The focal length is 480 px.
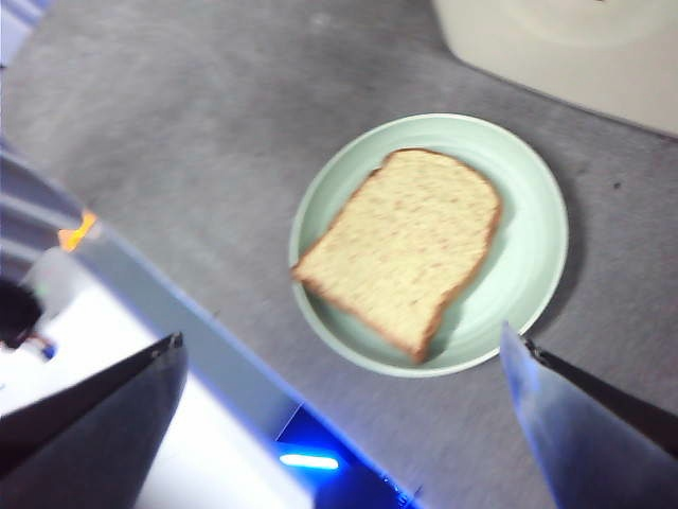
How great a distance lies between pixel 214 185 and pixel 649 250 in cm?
36.5

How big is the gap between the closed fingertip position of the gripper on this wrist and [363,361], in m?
0.202

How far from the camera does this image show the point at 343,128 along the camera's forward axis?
0.428m

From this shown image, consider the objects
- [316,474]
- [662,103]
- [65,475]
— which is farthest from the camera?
[316,474]

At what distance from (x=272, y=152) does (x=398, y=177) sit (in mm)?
146

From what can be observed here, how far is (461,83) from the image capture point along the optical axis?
395 mm

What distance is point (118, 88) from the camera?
567 millimetres

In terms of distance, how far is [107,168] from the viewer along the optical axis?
53.2 cm

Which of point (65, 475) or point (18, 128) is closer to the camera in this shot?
point (65, 475)

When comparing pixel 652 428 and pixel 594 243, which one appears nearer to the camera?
pixel 652 428

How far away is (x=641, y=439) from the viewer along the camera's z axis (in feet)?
0.268

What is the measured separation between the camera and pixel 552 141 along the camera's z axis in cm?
35.1

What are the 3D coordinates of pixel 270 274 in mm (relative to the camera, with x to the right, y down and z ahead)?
(-66, 18, 410)

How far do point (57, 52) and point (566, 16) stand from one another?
0.649 m

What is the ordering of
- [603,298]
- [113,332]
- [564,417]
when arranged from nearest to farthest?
[564,417]
[603,298]
[113,332]

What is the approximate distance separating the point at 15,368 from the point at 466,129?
49.2 centimetres

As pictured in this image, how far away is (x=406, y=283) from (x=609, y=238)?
136 mm

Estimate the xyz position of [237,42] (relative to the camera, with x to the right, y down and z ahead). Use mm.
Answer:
(-117, -225, 513)

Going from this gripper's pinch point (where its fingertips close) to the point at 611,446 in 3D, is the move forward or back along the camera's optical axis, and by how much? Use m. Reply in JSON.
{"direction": "back", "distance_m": 0.045}

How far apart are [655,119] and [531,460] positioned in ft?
0.742

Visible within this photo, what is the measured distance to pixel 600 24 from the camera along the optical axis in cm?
25.3

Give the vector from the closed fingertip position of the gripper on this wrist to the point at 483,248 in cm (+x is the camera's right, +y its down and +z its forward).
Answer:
(9.2, -2.9, 18.9)

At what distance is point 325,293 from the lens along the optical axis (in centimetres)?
34.8

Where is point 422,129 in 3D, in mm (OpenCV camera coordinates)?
(58, -95, 370)

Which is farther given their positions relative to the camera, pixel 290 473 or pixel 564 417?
pixel 290 473

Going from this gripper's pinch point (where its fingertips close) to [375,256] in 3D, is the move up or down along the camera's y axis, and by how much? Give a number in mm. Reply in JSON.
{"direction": "up", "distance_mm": 24}

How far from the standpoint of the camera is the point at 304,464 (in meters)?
0.351
